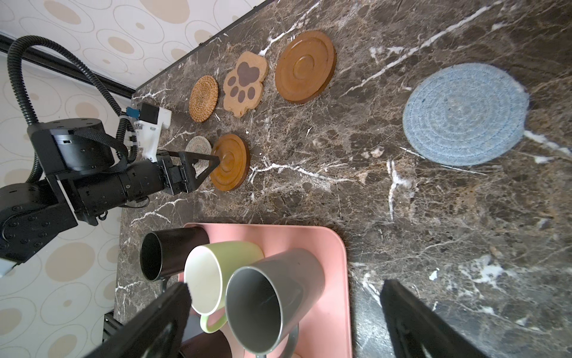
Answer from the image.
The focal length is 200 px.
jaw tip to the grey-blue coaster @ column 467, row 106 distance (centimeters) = 26.7
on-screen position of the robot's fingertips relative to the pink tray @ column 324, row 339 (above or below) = above
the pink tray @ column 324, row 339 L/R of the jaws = right
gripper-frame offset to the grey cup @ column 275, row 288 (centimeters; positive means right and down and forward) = (-0.9, 9.2, 6.8)
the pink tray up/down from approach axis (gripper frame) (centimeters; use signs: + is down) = 22.5
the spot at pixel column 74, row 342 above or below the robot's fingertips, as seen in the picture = below
